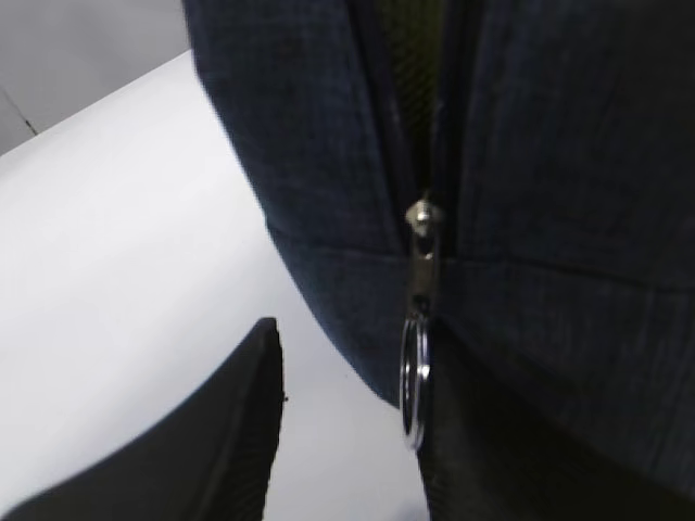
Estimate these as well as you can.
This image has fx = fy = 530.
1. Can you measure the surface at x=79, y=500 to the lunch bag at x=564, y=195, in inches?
approx. 2.8 inches
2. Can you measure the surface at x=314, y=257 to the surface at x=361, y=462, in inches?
approx. 3.4 inches
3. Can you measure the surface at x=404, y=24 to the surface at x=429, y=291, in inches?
approx. 2.0 inches
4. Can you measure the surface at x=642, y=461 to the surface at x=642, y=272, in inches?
approx. 1.9 inches
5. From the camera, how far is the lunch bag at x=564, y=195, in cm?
approx. 7.5 centimeters
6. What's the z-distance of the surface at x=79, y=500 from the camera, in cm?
approx. 5.8 centimeters
